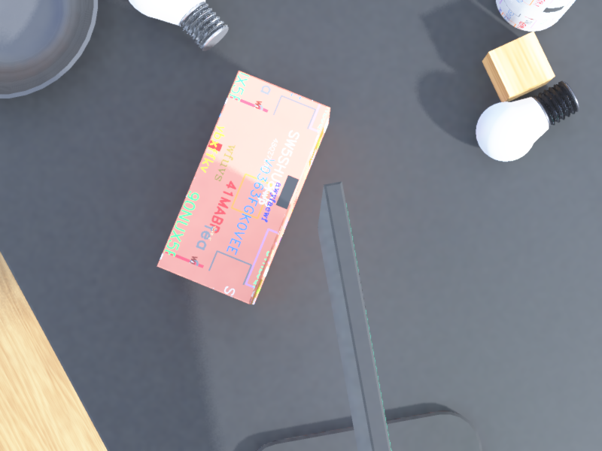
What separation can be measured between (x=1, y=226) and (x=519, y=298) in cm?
38.0

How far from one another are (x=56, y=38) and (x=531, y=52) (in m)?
0.344

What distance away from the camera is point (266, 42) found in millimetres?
962

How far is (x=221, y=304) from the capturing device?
3.117ft

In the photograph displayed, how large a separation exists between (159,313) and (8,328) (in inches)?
34.99

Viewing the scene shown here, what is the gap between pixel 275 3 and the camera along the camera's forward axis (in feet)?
3.163

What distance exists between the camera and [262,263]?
0.873 m

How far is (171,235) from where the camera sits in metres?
0.875

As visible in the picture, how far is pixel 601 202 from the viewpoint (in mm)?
954

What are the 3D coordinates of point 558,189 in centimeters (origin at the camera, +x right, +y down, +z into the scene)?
(18.8, -2.6, 95.4)

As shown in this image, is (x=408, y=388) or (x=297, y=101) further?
(x=408, y=388)

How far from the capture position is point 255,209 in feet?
2.873

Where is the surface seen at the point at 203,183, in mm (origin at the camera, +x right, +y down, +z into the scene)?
(-65, -28, 877)

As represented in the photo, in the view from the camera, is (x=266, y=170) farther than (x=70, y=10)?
No

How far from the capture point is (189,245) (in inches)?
34.42

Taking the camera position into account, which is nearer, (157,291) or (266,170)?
(266,170)

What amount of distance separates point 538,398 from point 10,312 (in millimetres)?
1014
